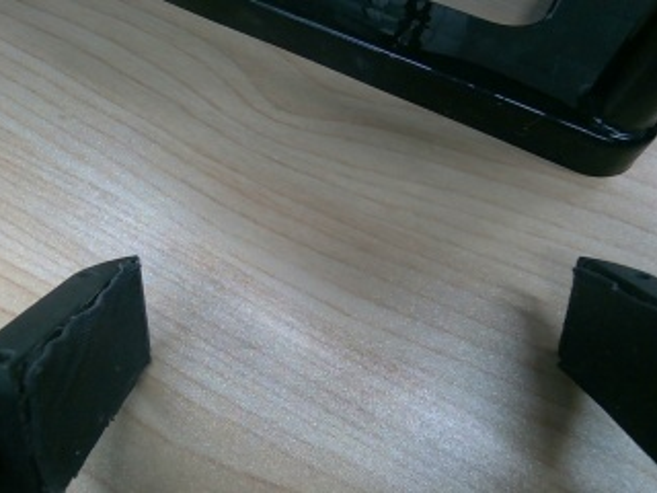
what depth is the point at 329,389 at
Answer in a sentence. I'd estimate 9.4 cm.
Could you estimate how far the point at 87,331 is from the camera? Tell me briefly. 6.3 cm or so.
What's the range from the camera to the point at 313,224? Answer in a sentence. The camera is 11.2 cm from the point at 313,224.
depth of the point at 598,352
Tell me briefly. 7.8 cm.
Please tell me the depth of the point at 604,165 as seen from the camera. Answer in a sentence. It's about 11.7 cm away.
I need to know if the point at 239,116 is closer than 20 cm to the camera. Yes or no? yes
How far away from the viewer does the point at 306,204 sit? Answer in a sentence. It's about 11.5 cm away.
